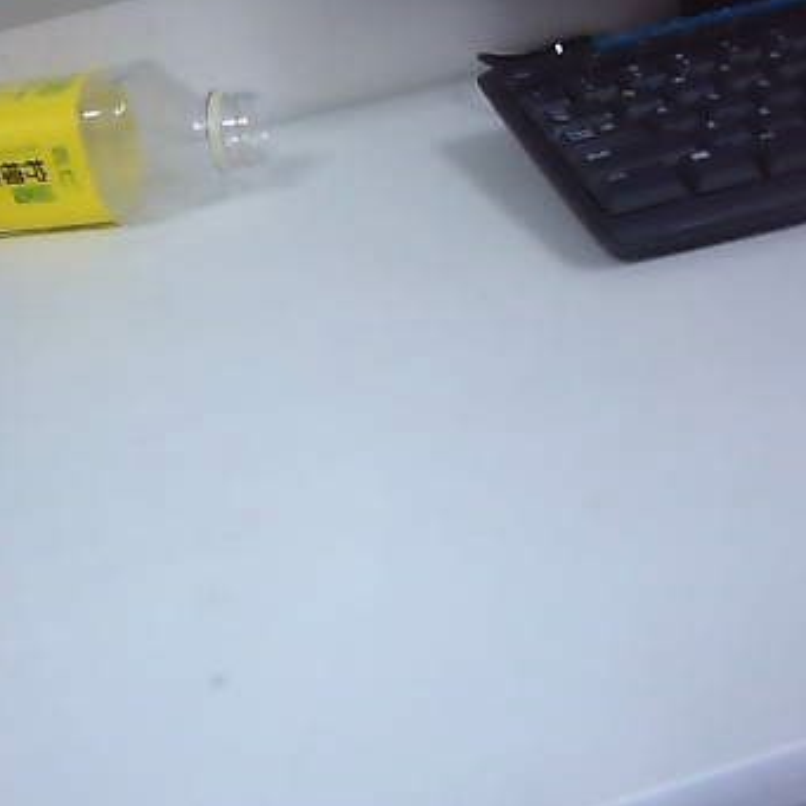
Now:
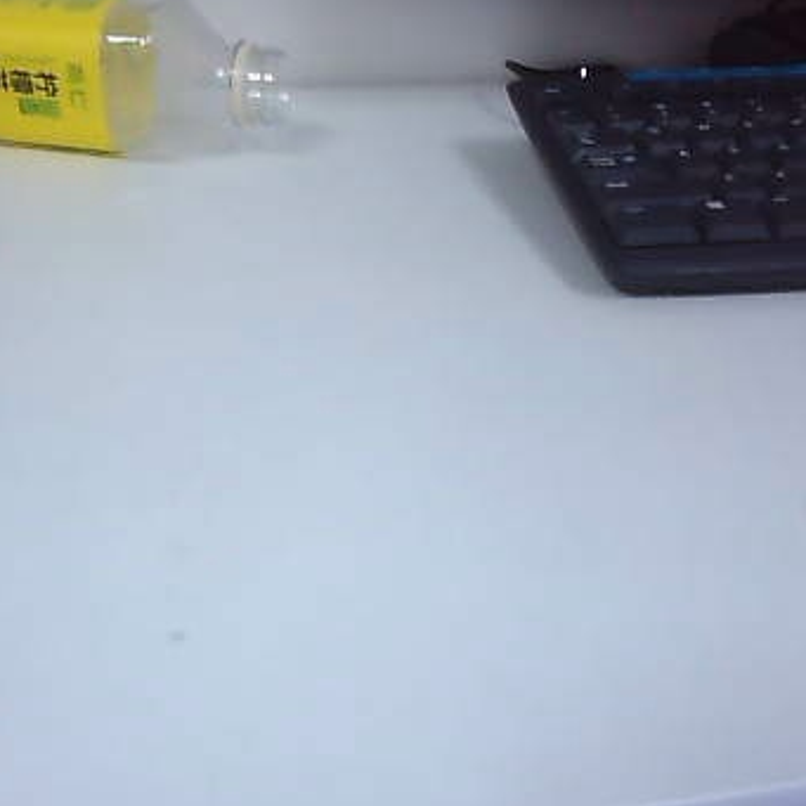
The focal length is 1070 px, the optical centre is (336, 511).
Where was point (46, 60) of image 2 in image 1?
[30, 148]
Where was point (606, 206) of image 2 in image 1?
[589, 179]
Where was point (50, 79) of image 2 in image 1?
[38, 165]
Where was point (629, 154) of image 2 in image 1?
[607, 122]
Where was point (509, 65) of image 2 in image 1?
[481, 57]
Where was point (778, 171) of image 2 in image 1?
[761, 108]
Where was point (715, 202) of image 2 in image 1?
[699, 152]
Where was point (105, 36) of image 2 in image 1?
[81, 114]
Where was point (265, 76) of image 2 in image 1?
[240, 120]
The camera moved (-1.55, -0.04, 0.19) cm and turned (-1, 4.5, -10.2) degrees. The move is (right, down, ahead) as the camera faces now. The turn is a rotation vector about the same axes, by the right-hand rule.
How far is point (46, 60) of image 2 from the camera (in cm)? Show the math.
Match in image 1: (30, 148)
Lens distortion: small
Corrected for the turn = (30, 148) rotated by (1, -4.5, 10.2) degrees = (9, 61)
Shift in x = 9 - 46 = -37 px
Pixels from centre = 9 - 336 = -327 px
Depth = (focal length * move right - pixels from centre * move ahead) / shift = (1070 * (-1.55) - (-327) * 0.19) / (-37) = (-1658.5 - (-62.13)) / (-37) = -1596.37 / (-37) = 43.1 cm
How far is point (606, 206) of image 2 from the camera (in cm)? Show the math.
Match in image 1: (589, 179)
Lens distortion: small
Corrected for the turn = (589, 179) rotated by (1, -4.5, 10.2) degrees = (559, 207)
Shift in x = 559 - 606 = -47 px
Pixels from centre = 559 - 336 = 223 px
Depth = (focal length * move right - pixels from centre * move ahead) / shift = (1070 * (-1.55) - 223 * 0.19) / (-47) = (-1658.5 - 42.37) / (-47) = -1700.87 / (-47) = 36.2 cm
